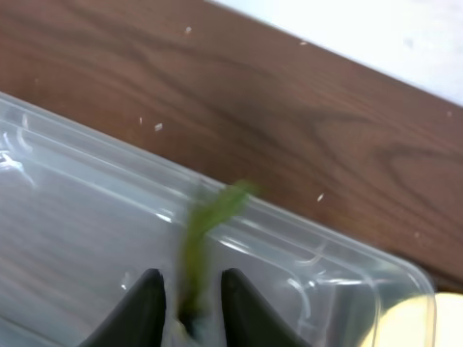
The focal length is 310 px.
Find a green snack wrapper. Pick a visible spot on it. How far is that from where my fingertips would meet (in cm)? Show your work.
Where the fingertips would meet: at (186, 285), depth ≈ 9.5 cm
Green snack wrapper: at (208, 226), depth ≈ 26.2 cm
Forward = object depth - fingertip depth = 26.2 - 9.5 = 16.7 cm
Right of the fingertips ≈ 1.7 cm
Down from the fingertips ≈ 1.0 cm
Distance = √(forward² + right² + down²) = √(16.7² + 1.7² + 1.0²) = 16.8 cm
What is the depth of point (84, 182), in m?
0.27
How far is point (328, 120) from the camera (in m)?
0.31
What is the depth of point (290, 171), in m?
0.29
